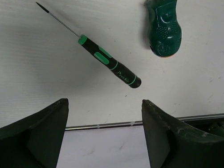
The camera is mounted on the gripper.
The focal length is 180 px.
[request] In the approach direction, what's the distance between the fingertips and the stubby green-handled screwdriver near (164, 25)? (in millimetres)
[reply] 66 mm.
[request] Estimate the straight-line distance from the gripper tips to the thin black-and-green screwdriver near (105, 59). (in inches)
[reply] 2.3 in.
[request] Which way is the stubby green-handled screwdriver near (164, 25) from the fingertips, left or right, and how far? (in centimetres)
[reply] Right by 5.6 cm.
